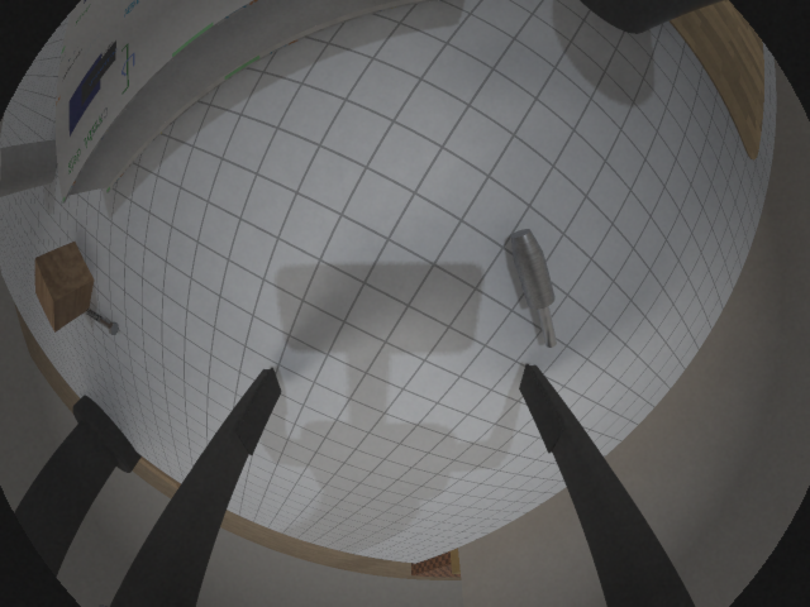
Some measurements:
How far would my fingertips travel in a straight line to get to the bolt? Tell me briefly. Close to 159 millimetres.
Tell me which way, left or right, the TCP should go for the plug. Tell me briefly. Right, I think.
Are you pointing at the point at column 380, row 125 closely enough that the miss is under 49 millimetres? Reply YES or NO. NO.
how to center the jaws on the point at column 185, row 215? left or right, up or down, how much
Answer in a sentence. Move 73 millimetres left and 60 millimetres up to align with the point at column 185, row 215.
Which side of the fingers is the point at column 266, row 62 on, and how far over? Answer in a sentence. My estimate is 39 millimetres left.
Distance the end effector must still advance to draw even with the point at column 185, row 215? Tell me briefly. Estimated 6 millimetres.
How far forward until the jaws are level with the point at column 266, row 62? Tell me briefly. Around 7 millimetres forward.
